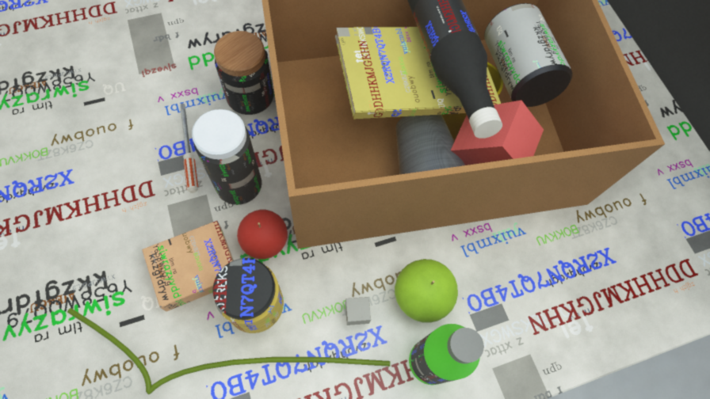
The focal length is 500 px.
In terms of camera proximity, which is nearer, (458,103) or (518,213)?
(458,103)

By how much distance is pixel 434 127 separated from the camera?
2.044 feet

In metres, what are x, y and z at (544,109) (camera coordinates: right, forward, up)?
(0.282, 0.739, 0.133)

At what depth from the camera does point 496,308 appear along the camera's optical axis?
2.043 feet

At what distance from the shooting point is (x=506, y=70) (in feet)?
1.98

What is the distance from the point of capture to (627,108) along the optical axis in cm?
56.8

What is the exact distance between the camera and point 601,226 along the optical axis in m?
0.67

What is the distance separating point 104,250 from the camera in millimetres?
624

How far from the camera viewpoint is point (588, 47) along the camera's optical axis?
62.4 centimetres

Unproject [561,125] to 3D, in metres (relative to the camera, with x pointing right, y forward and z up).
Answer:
(0.294, 0.710, 0.105)

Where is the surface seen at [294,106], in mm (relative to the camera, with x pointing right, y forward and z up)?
(-87, 718, 134)

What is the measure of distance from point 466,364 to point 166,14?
0.67 meters

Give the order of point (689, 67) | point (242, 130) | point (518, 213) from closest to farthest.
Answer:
1. point (242, 130)
2. point (518, 213)
3. point (689, 67)

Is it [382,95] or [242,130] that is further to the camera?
[382,95]

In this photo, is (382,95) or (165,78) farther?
(165,78)

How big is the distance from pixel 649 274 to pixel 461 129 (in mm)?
314

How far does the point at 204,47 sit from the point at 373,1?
26.8 cm

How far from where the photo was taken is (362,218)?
1.887 feet

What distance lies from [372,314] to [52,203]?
43.6 centimetres

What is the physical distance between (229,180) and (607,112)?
1.512ft

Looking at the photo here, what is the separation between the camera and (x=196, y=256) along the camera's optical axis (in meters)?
0.60

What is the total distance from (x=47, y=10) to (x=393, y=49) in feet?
1.81

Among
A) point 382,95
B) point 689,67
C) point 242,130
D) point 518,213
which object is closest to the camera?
point 242,130
